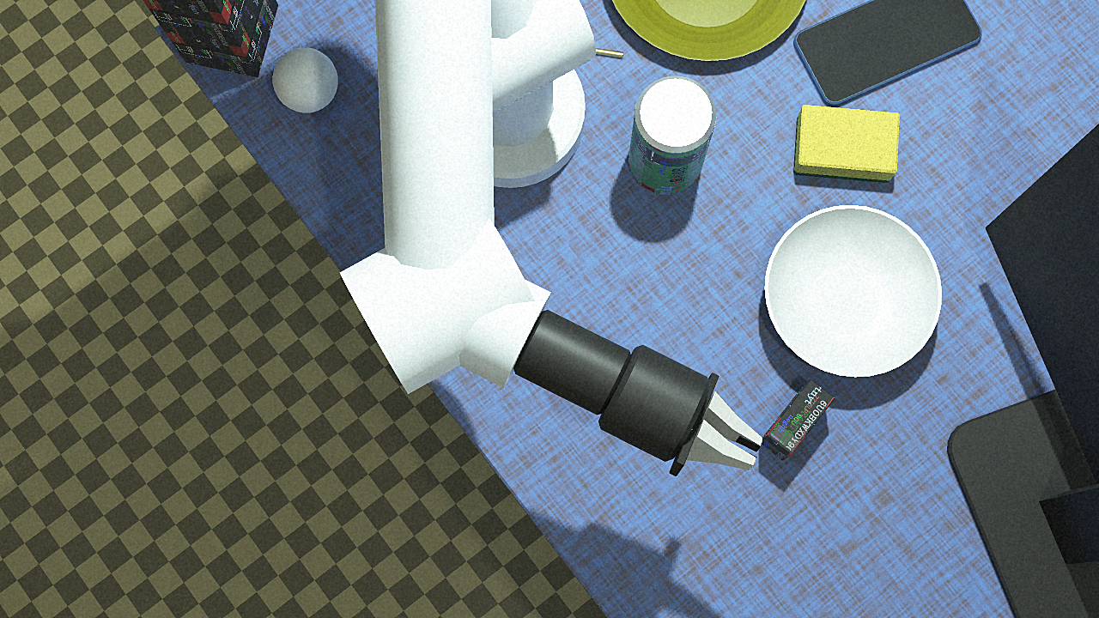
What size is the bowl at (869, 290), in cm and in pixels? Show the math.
Physical size ≈ 14.8 cm
Edges: (765, 290), (941, 290)
Apparent size = 941 - 765 = 176 px
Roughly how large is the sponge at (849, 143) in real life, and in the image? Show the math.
Physical size ≈ 8.9 cm
Edges: (795, 139), (897, 148)
Apparent size = sqrt((897 - 795)^2 + (148 - 139)^2) = 102 px
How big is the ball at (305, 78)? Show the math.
Physical size ≈ 5.6 cm
Edges: (305, 47), (305, 112)
Apparent size = 112 - 47 = 65 px
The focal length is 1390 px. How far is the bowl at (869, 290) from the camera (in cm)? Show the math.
Depth = focal length * physical size / apparent size = 1390 * 14.8 / 176 = 116.9 cm
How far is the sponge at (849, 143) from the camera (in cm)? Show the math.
Depth = focal length * physical size / apparent size = 1390 * 8.9 / 102 = 121.3 cm
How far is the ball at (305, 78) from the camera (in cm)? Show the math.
Depth = focal length * physical size / apparent size = 1390 * 5.6 / 65 = 119.8 cm
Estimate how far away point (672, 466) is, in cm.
97.0
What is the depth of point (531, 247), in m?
1.22
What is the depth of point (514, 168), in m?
1.20
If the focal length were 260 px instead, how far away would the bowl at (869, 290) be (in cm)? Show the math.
Depth = focal length * physical size / apparent size = 260 * 14.8 / 176 = 21.9 cm
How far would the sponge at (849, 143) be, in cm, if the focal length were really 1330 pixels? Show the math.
Depth = focal length * physical size / apparent size = 1330 * 8.9 / 102 = 116.0 cm
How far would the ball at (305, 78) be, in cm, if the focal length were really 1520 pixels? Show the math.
Depth = focal length * physical size / apparent size = 1520 * 5.6 / 65 = 131.0 cm
